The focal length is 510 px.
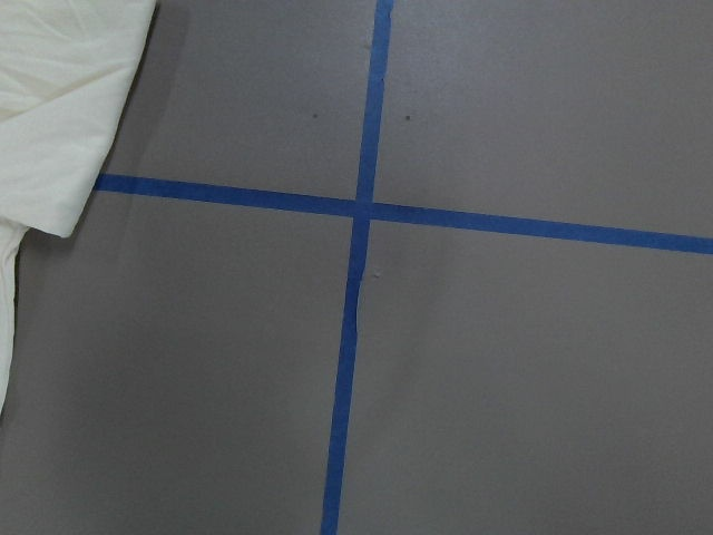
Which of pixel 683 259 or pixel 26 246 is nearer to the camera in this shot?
pixel 26 246

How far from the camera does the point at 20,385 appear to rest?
288 mm

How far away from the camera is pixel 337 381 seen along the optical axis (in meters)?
0.30

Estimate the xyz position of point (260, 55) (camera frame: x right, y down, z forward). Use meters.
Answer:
(-0.057, -0.123, 0.300)

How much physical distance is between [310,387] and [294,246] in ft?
0.27

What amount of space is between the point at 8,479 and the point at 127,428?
7.1cm

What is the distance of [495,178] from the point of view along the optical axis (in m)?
0.31

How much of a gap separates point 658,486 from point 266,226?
0.932 feet

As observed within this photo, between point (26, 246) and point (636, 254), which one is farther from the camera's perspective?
point (636, 254)

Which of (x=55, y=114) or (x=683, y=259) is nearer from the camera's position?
(x=55, y=114)

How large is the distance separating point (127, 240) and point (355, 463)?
0.18 m

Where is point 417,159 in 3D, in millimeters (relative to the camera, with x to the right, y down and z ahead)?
(35, -63, 306)

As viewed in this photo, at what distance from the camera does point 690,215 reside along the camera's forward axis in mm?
316

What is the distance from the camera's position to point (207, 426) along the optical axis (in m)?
0.29

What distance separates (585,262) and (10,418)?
345 millimetres

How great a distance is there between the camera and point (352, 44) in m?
0.30

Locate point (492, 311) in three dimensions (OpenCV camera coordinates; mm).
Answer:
(81, 27, 307)

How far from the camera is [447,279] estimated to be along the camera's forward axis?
1.003 feet

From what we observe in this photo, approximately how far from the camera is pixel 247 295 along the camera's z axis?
29.8 cm

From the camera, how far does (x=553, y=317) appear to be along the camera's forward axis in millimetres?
310

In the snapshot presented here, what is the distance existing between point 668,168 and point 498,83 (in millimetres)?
118
